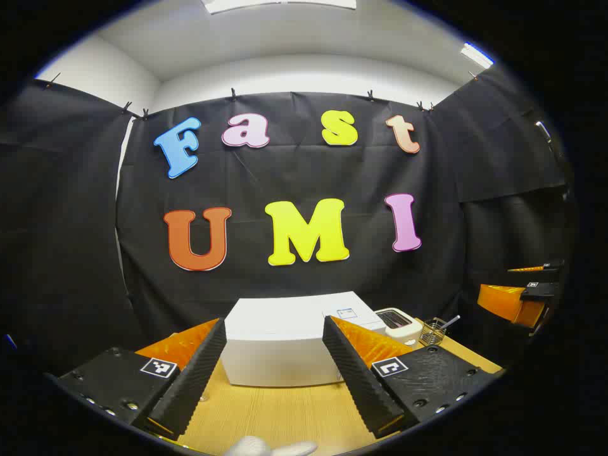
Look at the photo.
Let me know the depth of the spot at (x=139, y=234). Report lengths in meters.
roughly 0.635 meters
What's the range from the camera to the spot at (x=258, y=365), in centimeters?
roughly 33.6 centimeters
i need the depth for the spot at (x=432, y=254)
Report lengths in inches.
roughly 32.0 inches
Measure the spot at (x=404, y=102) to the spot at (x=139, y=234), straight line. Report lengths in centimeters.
roughly 168.8 centimeters
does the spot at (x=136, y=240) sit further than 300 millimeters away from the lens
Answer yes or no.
yes
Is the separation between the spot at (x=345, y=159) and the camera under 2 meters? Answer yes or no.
yes
